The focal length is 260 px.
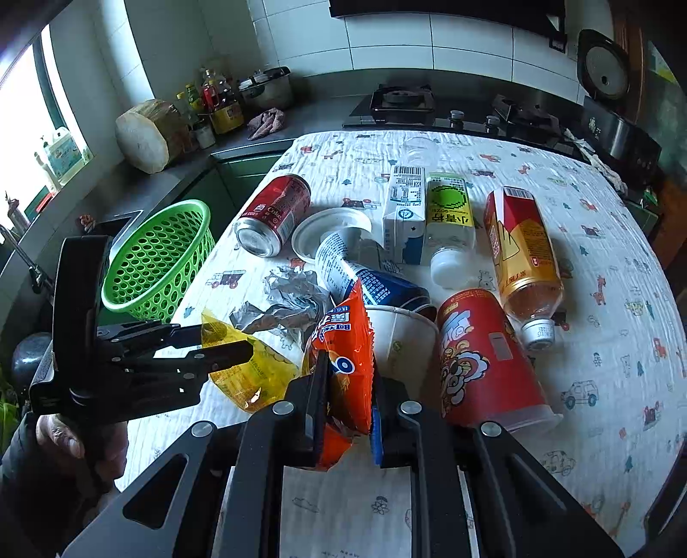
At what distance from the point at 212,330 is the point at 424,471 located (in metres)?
0.179

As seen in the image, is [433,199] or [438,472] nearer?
[438,472]

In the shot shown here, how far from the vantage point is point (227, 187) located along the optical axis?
81.5cm

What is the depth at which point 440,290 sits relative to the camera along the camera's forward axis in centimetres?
25.5

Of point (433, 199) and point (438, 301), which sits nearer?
point (438, 301)

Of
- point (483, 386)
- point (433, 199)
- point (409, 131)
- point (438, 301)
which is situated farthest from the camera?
point (409, 131)

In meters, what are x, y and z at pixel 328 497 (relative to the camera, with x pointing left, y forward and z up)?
(0.011, 0.159, -0.160)

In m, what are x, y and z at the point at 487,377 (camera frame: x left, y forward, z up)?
(-0.084, 0.131, -0.050)

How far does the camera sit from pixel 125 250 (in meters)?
0.421

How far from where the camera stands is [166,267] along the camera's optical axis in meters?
0.524

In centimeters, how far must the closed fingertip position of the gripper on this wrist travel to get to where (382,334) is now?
4.9

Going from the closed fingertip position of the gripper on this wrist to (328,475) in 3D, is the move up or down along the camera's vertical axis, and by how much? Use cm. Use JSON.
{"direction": "down", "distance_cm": 10.7}

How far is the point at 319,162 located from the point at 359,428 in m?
0.485

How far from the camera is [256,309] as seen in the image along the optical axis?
0.192m

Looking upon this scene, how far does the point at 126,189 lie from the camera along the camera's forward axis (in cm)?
76.8

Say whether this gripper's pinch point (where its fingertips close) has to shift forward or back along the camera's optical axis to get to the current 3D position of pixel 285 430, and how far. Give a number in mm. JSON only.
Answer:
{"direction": "back", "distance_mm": 60}

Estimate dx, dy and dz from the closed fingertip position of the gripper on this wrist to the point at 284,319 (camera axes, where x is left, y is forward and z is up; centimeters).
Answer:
(4.5, 6.6, 1.6)

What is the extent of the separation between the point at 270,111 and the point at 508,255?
86.4cm

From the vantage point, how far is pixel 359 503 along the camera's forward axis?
15.4cm

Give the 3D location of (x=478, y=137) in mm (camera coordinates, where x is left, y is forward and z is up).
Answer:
(-312, 473, 354)

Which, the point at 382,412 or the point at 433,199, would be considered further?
the point at 433,199

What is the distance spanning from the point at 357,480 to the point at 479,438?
0.150 metres

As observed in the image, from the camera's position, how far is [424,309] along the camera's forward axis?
18.4 centimetres

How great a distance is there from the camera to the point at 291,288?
0.197 meters

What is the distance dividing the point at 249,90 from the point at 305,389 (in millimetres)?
1090

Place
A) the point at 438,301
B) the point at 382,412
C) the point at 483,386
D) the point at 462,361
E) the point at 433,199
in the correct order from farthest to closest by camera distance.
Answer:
1. the point at 433,199
2. the point at 438,301
3. the point at 462,361
4. the point at 483,386
5. the point at 382,412

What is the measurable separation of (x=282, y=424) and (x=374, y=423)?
28mm
